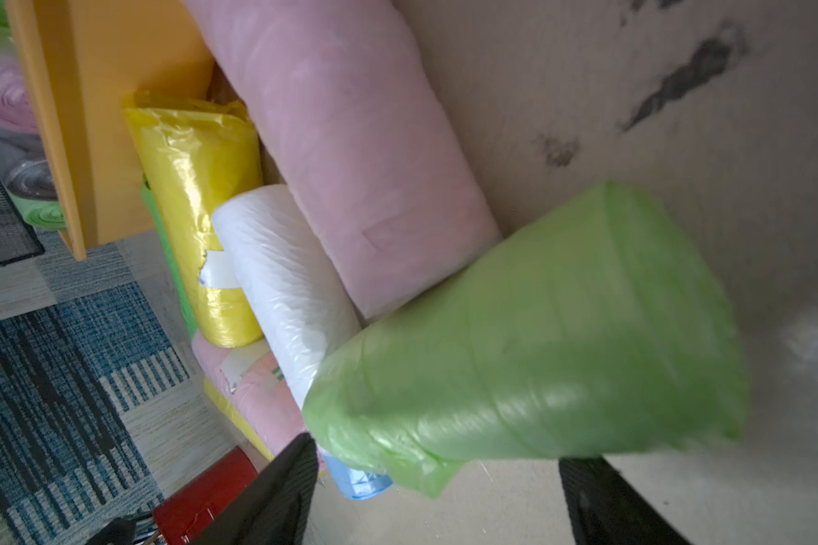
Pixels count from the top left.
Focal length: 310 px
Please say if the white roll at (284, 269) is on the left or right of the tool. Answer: left
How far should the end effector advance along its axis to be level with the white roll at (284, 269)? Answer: ~2.6 inches
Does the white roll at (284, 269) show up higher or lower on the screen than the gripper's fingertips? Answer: higher
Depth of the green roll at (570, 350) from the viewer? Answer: ~2.1 inches
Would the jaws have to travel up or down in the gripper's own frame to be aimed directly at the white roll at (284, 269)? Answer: up
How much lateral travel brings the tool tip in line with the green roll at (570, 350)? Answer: 0.9 inches right
